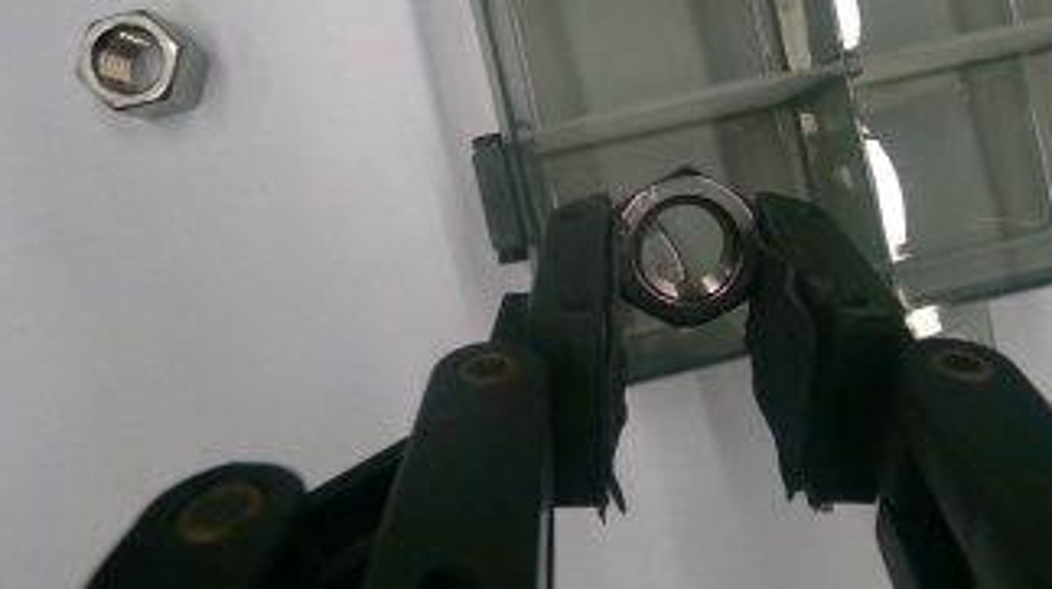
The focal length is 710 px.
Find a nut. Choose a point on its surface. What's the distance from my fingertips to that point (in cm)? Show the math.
Where the fingertips would meet: at (680, 249), depth ≈ 11.2 cm
Nut: at (144, 66), depth ≈ 16.4 cm
Forward = object depth − fingertip depth = 16.4 − 11.2 = 5.2 cm
Right of the fingertips ≈ -12.1 cm
Down from the fingertips ≈ -3.9 cm
Straight-line distance = √(forward² + right² + down²) = √(5.2² + (-12.1)² + (-3.9)²) = 13.7 cm
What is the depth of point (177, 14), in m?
0.165
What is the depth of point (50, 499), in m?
0.165
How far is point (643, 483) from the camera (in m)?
0.175
